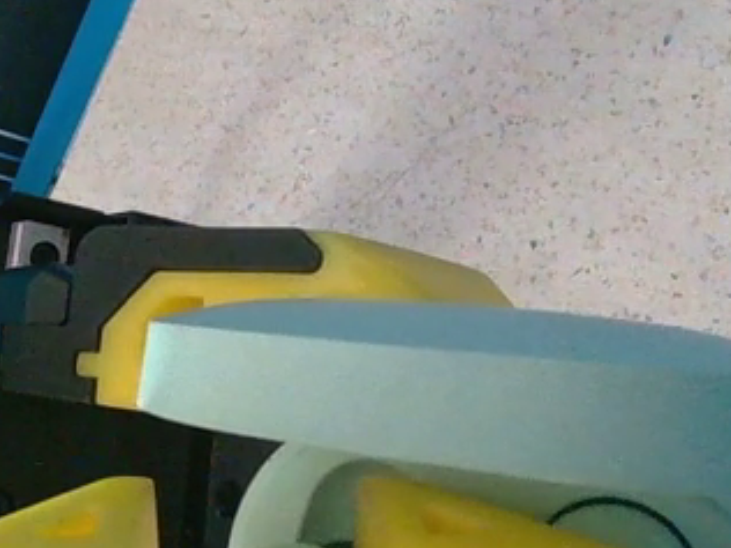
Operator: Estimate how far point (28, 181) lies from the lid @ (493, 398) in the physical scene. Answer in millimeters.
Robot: The estimated distance from point (28, 181) to the lid @ (493, 398) is 723 mm.
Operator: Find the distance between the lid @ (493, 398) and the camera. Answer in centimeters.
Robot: The lid @ (493, 398) is at a depth of 6.2 cm.
